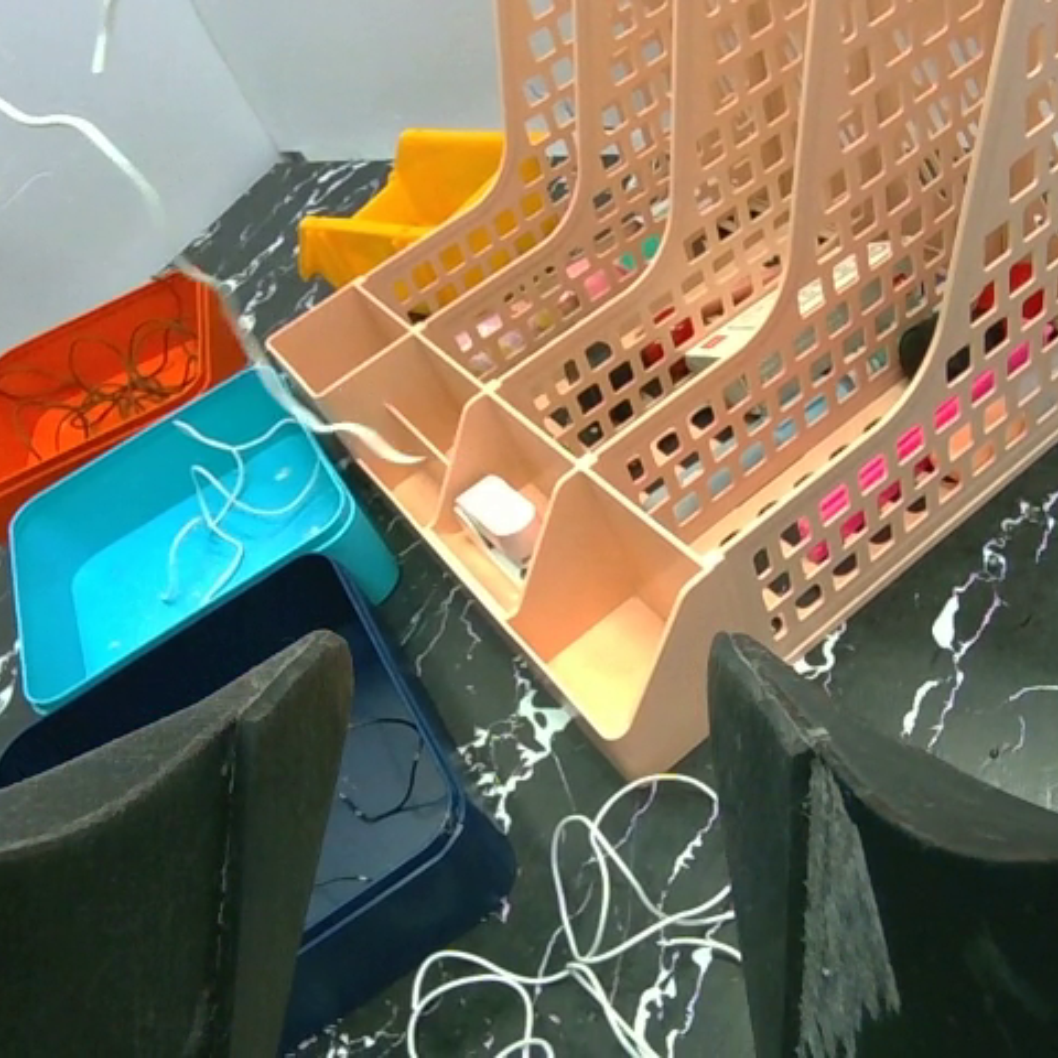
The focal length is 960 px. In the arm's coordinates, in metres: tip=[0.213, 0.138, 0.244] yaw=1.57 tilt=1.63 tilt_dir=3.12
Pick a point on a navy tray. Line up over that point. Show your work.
Navy tray: pixel (393, 787)
Spot straight below the gripper: (778, 1055)
Offset right in the image ≈ -0.152 m
Offset up in the image ≈ 0.122 m
Image right, in the arm's axes = (cos(yaw), sin(yaw)) = (cos(1.57), sin(1.57)) = (0.001, 1.000)
Image up, in the arm's axes = (-sin(yaw), cos(yaw)) = (-1.000, 0.001)
Move = offset right * image right + offset up * image up = -0.152 * (0.001, 1.000) + 0.122 * (-1.000, 0.001) = (-0.122, -0.152) m
Target = tip + move = (0.213, 0.138) + (-0.122, -0.152) = (0.091, -0.014) m
Distance to move = sqrt((-0.122)^2 + (-0.152)^2) = 0.195 m
Already lined up (within 0.02 m)? 0.195 >= 0.02, so no
